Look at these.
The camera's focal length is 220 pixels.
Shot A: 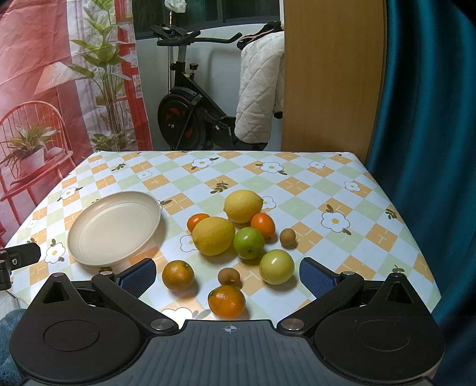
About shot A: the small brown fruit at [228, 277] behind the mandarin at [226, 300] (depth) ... 43 mm
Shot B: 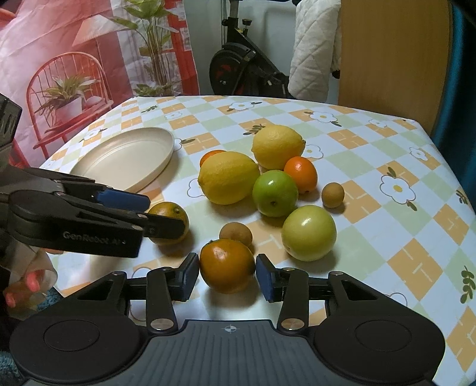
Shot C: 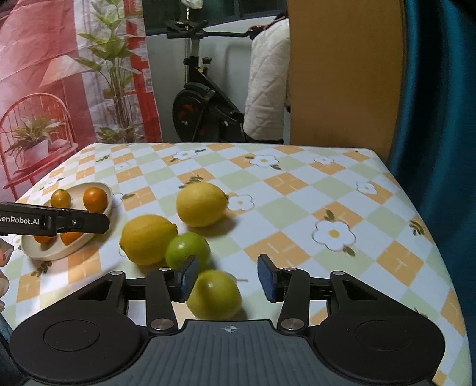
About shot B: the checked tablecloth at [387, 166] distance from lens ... 264 mm
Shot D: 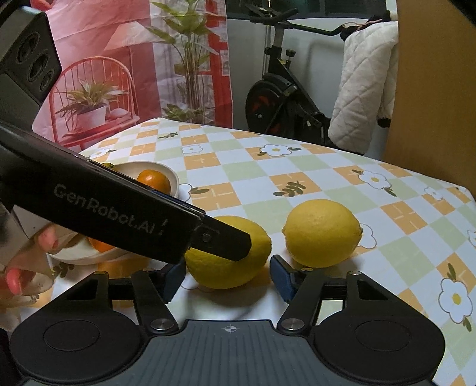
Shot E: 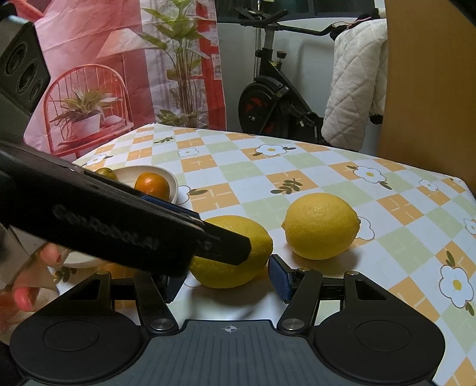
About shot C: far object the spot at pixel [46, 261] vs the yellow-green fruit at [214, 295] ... the spot at pixel [46, 261]
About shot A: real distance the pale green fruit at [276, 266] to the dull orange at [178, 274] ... 128 mm
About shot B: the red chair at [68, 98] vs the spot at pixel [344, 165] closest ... the spot at pixel [344, 165]
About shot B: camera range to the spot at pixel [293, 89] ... 761 mm
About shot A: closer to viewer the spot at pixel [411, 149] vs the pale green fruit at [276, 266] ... the pale green fruit at [276, 266]
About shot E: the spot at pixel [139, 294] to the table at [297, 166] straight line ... 309 mm
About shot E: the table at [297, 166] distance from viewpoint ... 331 mm
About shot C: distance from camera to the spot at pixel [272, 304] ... 195 mm
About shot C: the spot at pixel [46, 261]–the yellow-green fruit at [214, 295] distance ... 284 mm
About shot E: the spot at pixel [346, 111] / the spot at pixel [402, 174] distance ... 411 mm
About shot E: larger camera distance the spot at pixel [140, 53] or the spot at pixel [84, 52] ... the spot at pixel [140, 53]
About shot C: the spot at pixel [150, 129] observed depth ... 1189 mm
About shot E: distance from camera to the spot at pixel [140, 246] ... 66 mm
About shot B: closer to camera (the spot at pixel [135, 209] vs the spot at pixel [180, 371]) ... the spot at pixel [180, 371]
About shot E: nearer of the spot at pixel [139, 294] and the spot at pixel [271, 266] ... the spot at pixel [139, 294]
